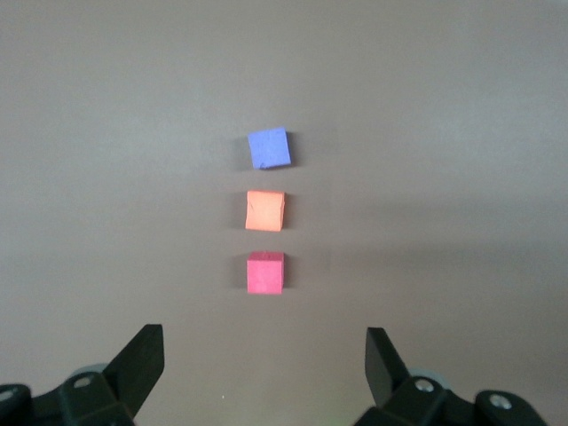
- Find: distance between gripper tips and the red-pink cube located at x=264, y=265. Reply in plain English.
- I estimate 428 millimetres.
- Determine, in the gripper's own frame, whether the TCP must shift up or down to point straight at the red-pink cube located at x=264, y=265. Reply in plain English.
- In the gripper's frame, the vertical direction toward the red-pink cube located at x=264, y=265 is down.
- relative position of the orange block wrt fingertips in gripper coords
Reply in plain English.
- It's 27 millimetres left, 46 millimetres up and 419 millimetres forward.
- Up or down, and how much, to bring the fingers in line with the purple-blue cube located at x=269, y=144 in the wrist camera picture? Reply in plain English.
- Approximately 145 millimetres up.
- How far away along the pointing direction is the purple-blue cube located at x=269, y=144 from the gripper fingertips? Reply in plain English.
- 411 millimetres.
